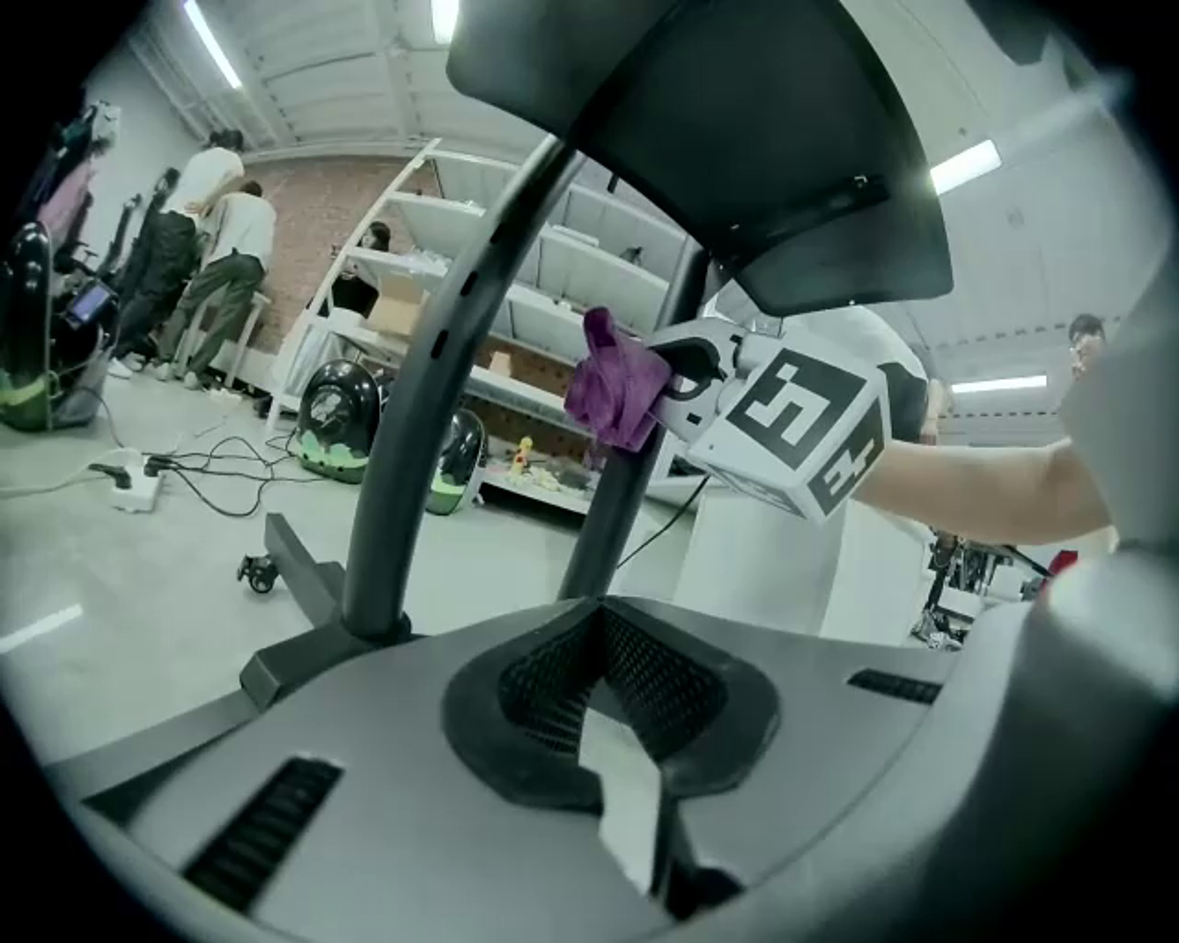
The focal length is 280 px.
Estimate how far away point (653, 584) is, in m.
0.779
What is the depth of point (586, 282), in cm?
155.3
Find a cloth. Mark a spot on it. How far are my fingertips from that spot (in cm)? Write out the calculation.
Where the fingertips would meet: pixel (611, 591), depth: about 11.0 cm
Cloth: pixel (616, 387), depth: about 19.2 cm
Forward = object depth - fingertip depth = 19.2 - 11.0 = 8.2 cm
Right of the fingertips: about 0.9 cm
Down from the fingertips: about -10.7 cm
Distance = sqrt(forward^2 + right^2 + down^2) = sqrt(8.2^2 + 0.9^2 + (-10.7)^2) = 13.5 cm
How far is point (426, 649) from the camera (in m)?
0.065
